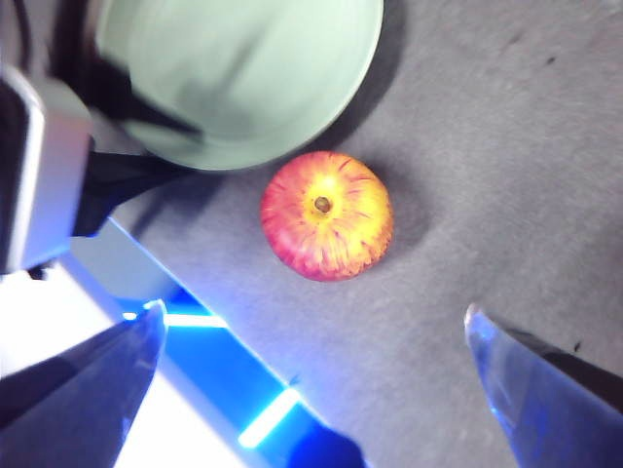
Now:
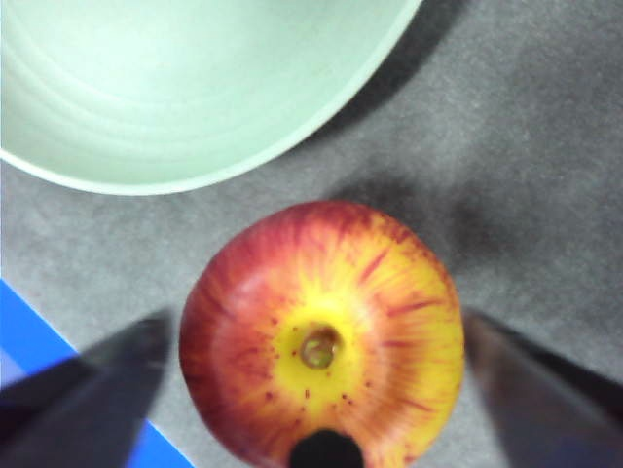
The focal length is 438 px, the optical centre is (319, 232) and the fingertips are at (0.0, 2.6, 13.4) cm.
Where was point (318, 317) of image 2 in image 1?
[322, 193]
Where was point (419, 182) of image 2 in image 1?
[375, 163]
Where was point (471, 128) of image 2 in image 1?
[399, 135]
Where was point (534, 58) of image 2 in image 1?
[425, 101]
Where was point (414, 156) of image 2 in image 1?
[372, 151]
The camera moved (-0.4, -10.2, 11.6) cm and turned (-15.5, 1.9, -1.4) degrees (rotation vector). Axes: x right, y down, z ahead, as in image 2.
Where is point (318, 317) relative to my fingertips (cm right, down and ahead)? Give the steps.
Match in image 1: (322, 193)
Lens distortion: small
Corrected for the turn = (322, 193) rotated by (15.5, -1.9, 1.4) degrees = (310, 67)
Parallax in y = 67 - 317 = -250 px
Pixels from centre = 67 - 232 = -165 px
Depth = (focal length * move down - pixels from centre * move ahead) / parallax = (438 * (-10.2) - (-165) * 11.6) / (-250) = (-4467.6 - (-1914)) / (-250) = -2553.6 / (-250) = 10.2 cm
Right of the camera = (x - centre x) * depth / focal length = (318 - 319) * 10.2 / 438 = 0.0 cm
Down from the camera = (y - centre y) * depth / focal length = (317 - 232) * 10.2 / 438 = 2.0 cm
From the fingertips = (right, down, depth) - fingertips = (0.0, 2.0, 10.2) - (0.0, 2.6, 13.4) = (0.0, -0.6, -3.2) cm
If I closed now, would that point be between the fingertips? maybe
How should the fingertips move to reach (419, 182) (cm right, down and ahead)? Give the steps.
Match in image 1: (375, 163)
Lens distortion: small
Corrected for the turn = (375, 163) rotated by (15.5, -1.9, 1.4) degrees = (368, 35)
Parallax in y = 35 - 182 = -147 px
Pixels from centre = 35 - 232 = -197 px
Depth = (focal length * move down - pixels from centre * move ahead) / parallax = (438 * (-10.2) - (-197) * 11.6) / (-147) = (-4467.6 - (-2285.2)) / (-147) = -2182.4 / (-147) = 14.8 cm
Right of the camera = (x - centre x) * depth / focal length = (419 - 319) * 14.8 / 438 = 3.4 cm
Down from the camera = (y - centre y) * depth / focal length = (182 - 232) * 14.8 / 438 = -1.7 cm
From the fingertips = (right, down, depth) - fingertips = (3.4, -1.7, 14.8) - (0.0, 2.6, 13.4) = (3.4, -4.3, 1.4) cm
If I closed now, would that point be between the fingertips? no
